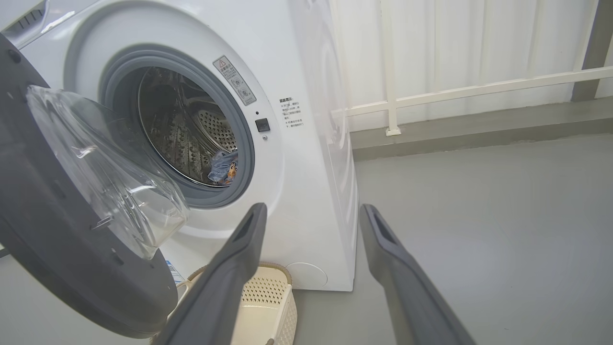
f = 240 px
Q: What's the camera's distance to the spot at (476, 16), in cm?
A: I'd say 96.7 cm.
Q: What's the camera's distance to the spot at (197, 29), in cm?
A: I'd say 34.6 cm.
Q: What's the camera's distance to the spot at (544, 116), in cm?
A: I'd say 103.1 cm.
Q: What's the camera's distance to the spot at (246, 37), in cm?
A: I'd say 32.4 cm.
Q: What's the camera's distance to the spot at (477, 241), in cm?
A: I'd say 65.4 cm.
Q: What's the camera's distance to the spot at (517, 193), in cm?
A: I'd say 77.4 cm.
